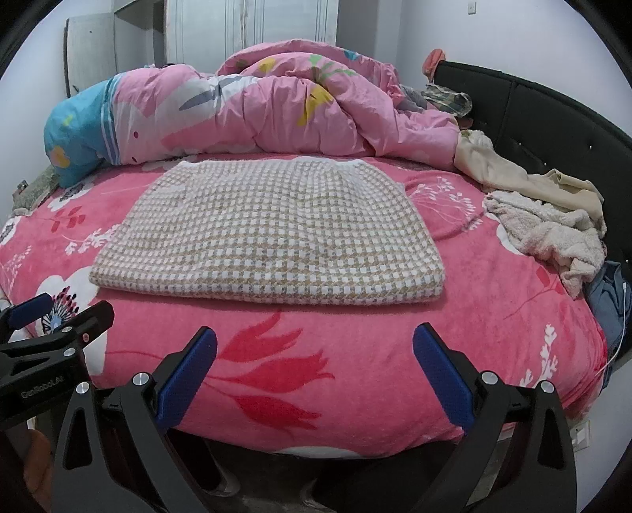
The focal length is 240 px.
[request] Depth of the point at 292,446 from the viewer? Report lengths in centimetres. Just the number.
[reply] 20.0
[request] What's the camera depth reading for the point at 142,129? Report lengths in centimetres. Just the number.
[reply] 45.4
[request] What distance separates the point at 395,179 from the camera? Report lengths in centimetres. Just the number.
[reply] 48.2
